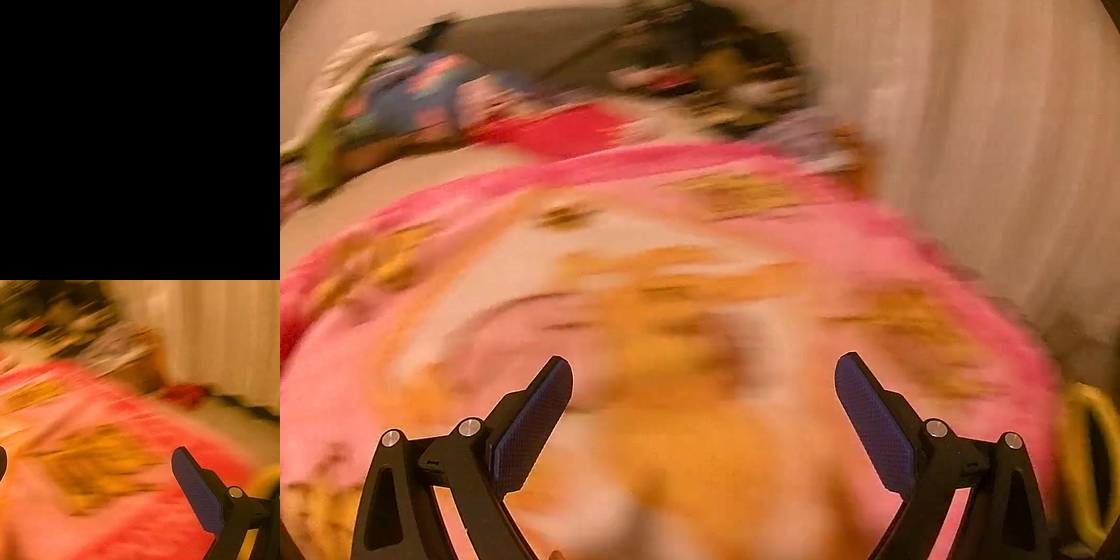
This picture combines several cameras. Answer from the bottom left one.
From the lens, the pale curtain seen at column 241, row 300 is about 1.059 m away.
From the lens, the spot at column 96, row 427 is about 0.427 m away.
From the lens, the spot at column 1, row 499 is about 0.242 m away.
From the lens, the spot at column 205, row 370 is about 1.487 m away.
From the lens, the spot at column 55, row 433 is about 0.400 m away.
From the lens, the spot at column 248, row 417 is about 1.397 m away.
